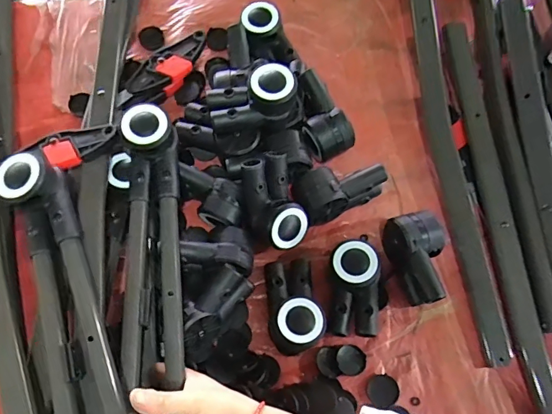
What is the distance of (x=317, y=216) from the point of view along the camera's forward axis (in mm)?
526

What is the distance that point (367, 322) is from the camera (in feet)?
1.587

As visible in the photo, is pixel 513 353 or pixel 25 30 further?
pixel 25 30

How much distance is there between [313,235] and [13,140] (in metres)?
0.400

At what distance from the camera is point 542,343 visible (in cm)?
49.8

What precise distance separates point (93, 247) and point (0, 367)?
0.460 feet

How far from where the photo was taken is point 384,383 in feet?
1.587

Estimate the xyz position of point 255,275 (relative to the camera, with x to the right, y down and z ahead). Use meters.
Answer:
(-0.026, 0.085, 0.530)

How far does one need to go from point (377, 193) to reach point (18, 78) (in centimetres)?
51.1

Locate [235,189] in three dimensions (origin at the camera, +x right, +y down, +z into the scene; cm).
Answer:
(-4.7, -1.7, 50.7)

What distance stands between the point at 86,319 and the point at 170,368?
90 mm

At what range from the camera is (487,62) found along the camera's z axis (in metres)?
0.623

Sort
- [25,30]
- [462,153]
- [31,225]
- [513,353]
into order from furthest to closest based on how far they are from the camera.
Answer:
[25,30], [462,153], [513,353], [31,225]

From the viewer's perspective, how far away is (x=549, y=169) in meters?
0.546

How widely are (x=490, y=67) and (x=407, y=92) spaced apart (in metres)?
0.107

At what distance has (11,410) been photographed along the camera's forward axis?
0.363 m

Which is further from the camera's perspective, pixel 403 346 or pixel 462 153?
pixel 462 153

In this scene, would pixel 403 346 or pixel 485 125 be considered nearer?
pixel 403 346

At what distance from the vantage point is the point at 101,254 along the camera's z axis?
44.9 centimetres

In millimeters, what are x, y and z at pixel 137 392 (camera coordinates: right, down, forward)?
(-113, 150, 339)

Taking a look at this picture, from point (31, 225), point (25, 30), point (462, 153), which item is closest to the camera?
point (31, 225)

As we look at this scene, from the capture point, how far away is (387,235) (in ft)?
1.693

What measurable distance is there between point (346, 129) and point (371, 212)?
0.352 feet
